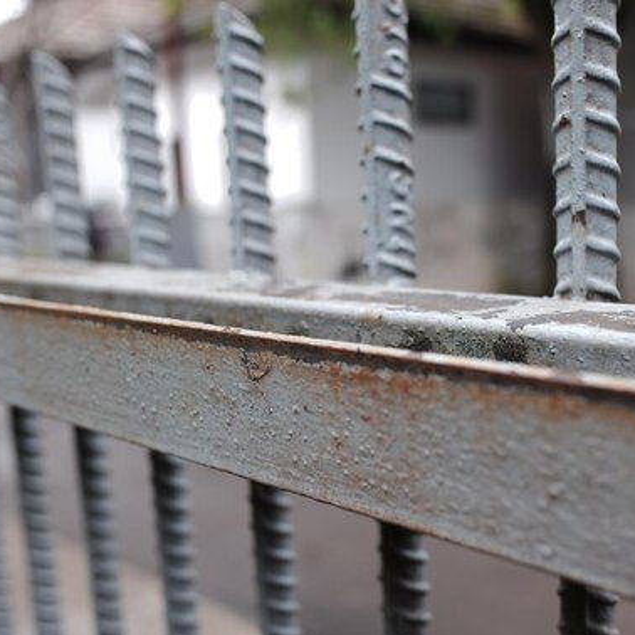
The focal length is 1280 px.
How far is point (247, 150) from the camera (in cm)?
45.6
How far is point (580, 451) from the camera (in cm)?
31.9
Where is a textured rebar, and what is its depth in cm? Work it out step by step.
Pixel: (141, 153)
Endpoints: (130, 36), (153, 266)
Size in the image = √((153 - 130)² + (266 - 36)²) = 231 px
Actual size ≈ 9.0 cm
Depth = focal length · actual size / size in the image = 1280 · 9.0 / 231 = 49.9 cm
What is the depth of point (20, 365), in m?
0.462
